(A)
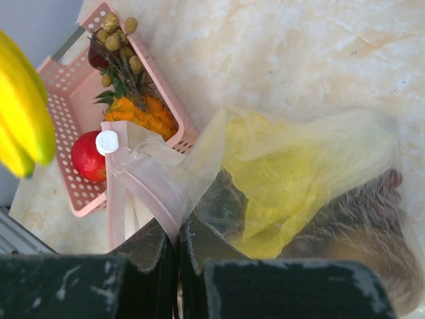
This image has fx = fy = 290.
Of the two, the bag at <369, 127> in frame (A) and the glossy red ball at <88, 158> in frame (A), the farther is the glossy red ball.
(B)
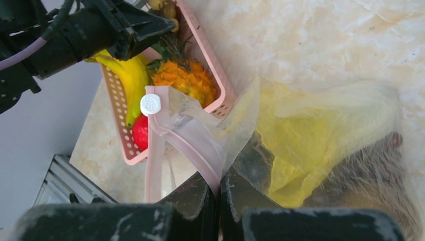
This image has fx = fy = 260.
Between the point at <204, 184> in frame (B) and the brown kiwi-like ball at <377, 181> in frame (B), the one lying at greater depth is the brown kiwi-like ball at <377, 181> in frame (B).
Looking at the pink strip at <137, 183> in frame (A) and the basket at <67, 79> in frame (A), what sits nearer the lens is the pink strip.
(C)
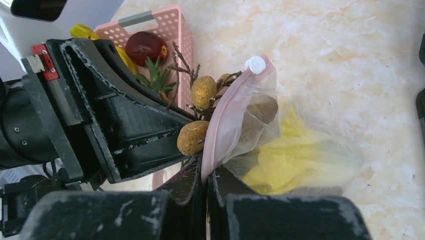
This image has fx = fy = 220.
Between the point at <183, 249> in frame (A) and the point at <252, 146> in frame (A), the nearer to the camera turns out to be the point at <183, 249> in frame (A).
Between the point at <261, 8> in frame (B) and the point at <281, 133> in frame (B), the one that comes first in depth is the point at <281, 133> in frame (B).
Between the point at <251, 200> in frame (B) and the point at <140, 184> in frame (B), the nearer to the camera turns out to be the point at <251, 200> in frame (B).
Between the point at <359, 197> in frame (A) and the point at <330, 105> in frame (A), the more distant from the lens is the point at <330, 105> in frame (A).
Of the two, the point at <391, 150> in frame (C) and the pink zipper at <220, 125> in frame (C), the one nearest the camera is the pink zipper at <220, 125> in frame (C).
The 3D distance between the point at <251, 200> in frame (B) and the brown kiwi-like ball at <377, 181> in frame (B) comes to 29 centimetres.
